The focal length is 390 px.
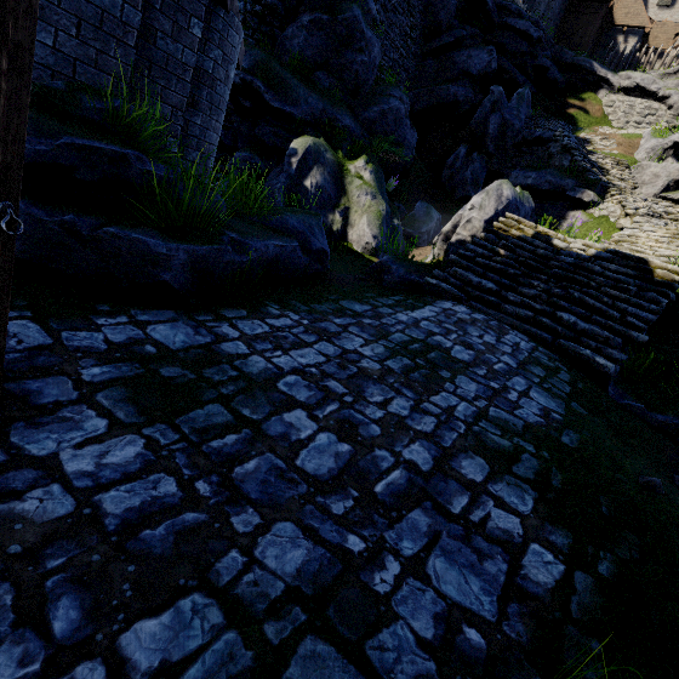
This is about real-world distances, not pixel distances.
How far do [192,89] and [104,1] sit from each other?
175 cm

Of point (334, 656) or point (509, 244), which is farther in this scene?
point (509, 244)

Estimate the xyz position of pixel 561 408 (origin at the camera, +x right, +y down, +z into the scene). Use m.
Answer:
(2.50, 0.77, 4.26)

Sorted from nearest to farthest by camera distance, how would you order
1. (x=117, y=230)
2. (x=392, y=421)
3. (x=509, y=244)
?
1. (x=392, y=421)
2. (x=117, y=230)
3. (x=509, y=244)

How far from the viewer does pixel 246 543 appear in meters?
1.90

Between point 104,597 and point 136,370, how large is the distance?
5.23 feet

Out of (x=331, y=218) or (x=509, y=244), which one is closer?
(x=509, y=244)

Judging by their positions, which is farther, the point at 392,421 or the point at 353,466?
the point at 392,421

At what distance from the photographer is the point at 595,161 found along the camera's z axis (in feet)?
59.6

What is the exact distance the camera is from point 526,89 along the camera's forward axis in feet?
74.2

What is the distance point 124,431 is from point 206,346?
3.90ft

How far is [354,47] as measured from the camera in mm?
15304

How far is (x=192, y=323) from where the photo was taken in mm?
3653

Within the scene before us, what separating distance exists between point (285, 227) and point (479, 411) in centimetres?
416

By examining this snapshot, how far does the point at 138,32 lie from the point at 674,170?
2040 centimetres

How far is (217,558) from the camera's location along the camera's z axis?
1.79m

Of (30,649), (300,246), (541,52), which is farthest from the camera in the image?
(541,52)

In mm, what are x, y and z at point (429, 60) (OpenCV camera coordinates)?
(5716, -17590, 23983)

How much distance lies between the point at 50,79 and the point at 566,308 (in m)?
7.95

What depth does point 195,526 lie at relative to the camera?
6.23 ft

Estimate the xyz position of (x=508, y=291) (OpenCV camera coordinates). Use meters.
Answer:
(3.34, -0.94, 7.50)

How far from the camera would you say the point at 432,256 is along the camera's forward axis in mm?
10437

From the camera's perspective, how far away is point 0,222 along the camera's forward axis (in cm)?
179
